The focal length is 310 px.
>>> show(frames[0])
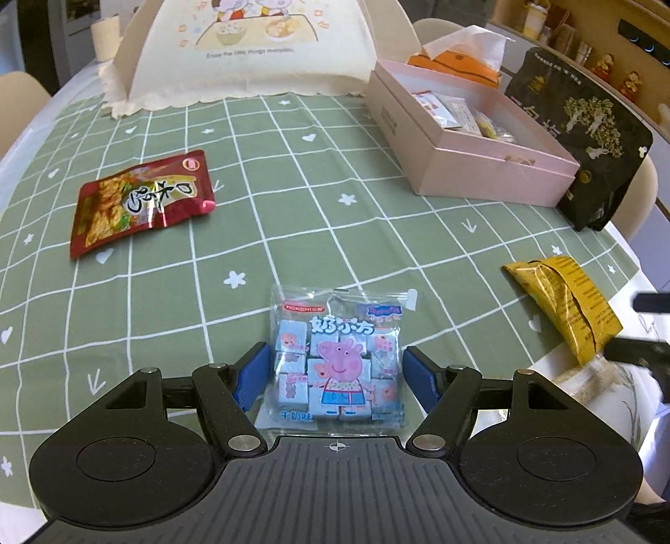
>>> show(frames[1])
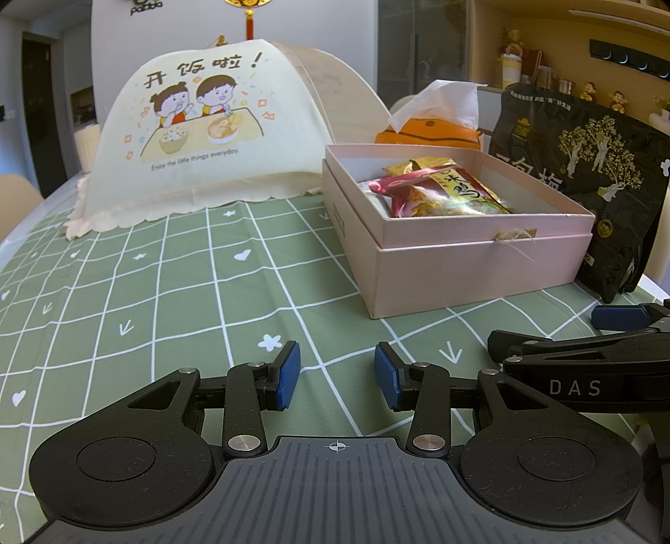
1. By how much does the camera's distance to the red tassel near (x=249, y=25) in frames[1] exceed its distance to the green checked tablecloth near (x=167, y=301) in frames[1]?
around 112.0 cm
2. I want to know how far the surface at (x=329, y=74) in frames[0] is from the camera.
around 36.0 cm
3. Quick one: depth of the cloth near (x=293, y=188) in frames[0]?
around 24.5 cm
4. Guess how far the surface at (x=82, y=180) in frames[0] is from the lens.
around 22.3 cm
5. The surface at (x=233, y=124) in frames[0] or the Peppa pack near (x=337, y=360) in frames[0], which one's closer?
the Peppa pack near (x=337, y=360) in frames[0]
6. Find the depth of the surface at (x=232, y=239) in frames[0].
around 20.5 cm
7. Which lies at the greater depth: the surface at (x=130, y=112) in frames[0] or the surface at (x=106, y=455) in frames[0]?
the surface at (x=130, y=112) in frames[0]
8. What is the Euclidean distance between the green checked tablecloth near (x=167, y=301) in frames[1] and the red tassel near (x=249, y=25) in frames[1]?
around 188.8 cm
